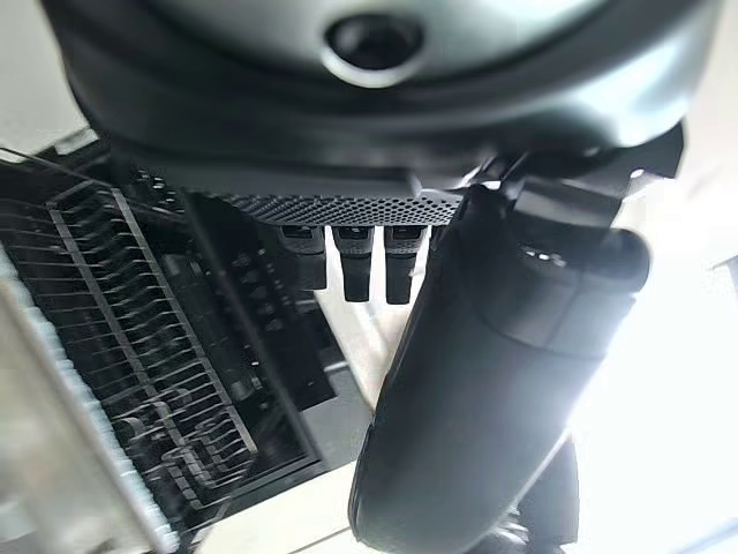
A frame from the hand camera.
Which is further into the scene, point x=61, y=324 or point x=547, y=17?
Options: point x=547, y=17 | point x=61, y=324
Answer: point x=61, y=324
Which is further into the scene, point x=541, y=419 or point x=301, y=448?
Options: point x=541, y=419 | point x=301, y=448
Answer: point x=301, y=448
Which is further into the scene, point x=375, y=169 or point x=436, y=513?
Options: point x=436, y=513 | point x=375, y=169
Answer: point x=436, y=513
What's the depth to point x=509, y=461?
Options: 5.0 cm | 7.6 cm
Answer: 7.6 cm
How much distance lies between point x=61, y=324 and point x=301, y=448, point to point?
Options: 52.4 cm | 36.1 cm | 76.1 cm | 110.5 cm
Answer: 36.1 cm
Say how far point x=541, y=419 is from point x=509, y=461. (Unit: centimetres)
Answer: 1.2 cm.
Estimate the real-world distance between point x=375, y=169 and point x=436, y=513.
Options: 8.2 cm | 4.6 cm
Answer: 8.2 cm
